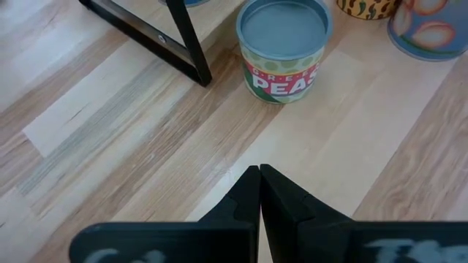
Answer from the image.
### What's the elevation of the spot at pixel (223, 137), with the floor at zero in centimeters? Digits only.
0.0

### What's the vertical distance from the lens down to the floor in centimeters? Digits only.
17.8

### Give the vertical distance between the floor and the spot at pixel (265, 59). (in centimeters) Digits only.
5.3

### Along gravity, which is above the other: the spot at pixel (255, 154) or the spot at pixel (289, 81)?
spot at pixel (289, 81)

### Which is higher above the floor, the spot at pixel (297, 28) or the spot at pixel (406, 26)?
spot at pixel (297, 28)

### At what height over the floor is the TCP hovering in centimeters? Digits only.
6.9

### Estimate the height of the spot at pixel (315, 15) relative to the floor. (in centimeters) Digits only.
5.4

